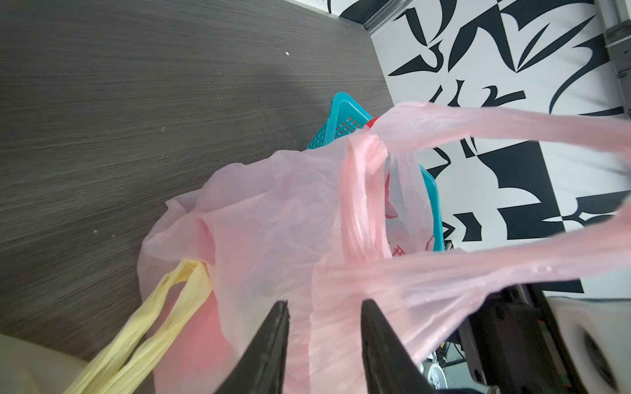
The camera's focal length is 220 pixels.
| distance from camera to the spot at [555, 354] (centimetres) | 12.3 |
| distance from camera to the spot at [495, 48] (centimetres) | 56.6 |
| distance from camera to the spot at [242, 28] (centimetres) | 35.5 |
| distance from camera to the spot at [513, 378] (centimetres) | 13.6 |
| distance from camera to the spot at [567, 49] (centimetres) | 49.2 |
| distance from camera to the spot at [271, 369] (centimetres) | 6.7 |
